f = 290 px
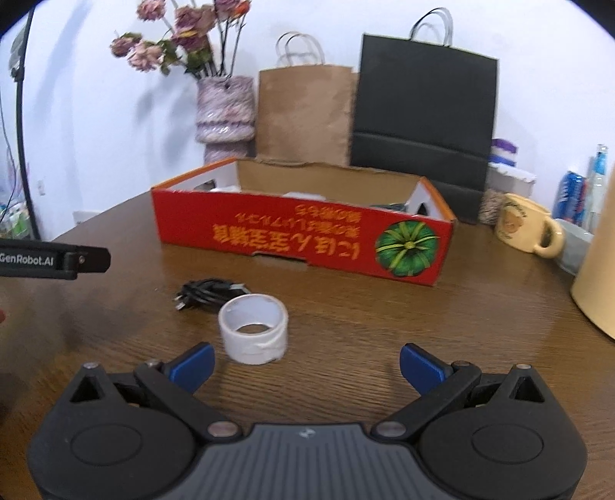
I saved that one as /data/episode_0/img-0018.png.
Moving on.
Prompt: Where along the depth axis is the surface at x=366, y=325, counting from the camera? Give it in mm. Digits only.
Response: 217

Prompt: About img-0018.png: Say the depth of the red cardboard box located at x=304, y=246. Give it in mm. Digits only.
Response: 279

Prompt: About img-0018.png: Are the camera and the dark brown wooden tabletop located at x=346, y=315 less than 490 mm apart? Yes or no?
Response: Yes.

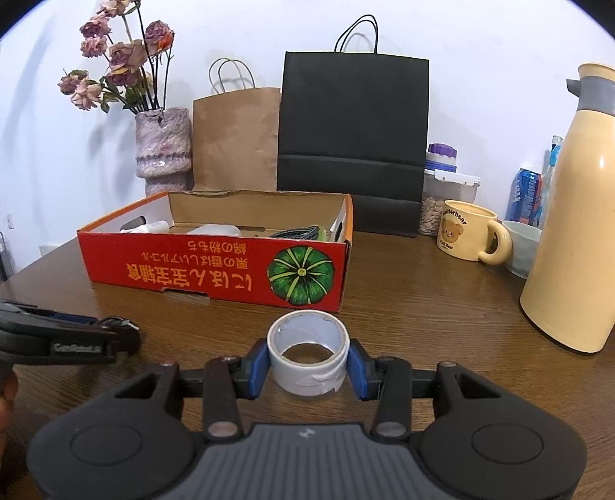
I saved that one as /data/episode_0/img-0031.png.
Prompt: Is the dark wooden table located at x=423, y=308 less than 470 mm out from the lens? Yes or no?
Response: Yes.

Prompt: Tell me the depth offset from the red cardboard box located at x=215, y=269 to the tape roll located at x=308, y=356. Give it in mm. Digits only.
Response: -53

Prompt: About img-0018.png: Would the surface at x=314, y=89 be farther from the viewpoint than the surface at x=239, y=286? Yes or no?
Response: Yes.

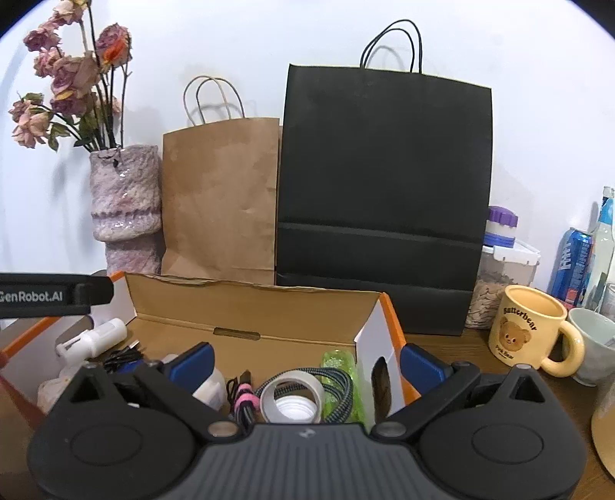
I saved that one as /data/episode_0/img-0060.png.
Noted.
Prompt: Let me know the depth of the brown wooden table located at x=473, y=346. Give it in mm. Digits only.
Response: 316

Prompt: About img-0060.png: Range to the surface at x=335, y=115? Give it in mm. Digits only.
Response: 285

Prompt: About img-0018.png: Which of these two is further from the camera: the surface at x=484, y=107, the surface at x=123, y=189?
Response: surface at x=123, y=189

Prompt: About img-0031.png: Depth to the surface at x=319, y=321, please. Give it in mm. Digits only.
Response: 152

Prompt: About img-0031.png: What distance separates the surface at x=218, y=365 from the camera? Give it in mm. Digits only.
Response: 91

